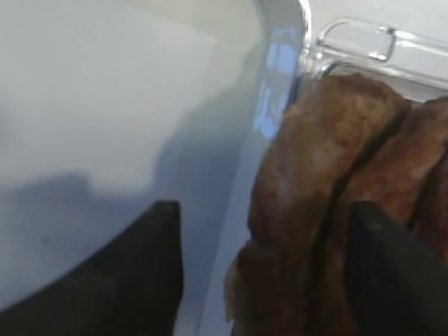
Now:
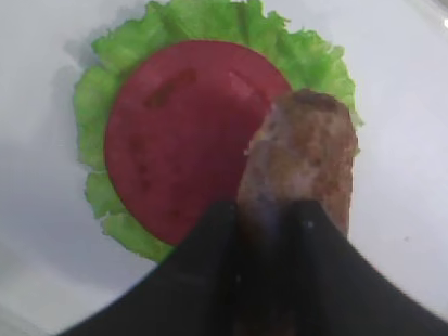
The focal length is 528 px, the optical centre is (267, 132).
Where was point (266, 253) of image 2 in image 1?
moved
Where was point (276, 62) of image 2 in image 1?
out of view
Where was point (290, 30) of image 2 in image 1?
out of view
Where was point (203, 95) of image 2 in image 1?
out of view
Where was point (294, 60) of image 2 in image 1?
out of view
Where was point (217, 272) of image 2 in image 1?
on the gripper
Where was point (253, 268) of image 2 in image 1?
moved
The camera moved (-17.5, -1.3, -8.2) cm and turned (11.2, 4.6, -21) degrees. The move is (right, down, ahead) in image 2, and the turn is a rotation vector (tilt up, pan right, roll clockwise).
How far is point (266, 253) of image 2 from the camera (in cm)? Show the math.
Match in image 1: it moved, so can't triangulate
Estimated depth ≈ 11.4 cm
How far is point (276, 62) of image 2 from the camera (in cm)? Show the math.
Match in image 1: out of view, so can't triangulate
Estimated depth ≈ 22.3 cm
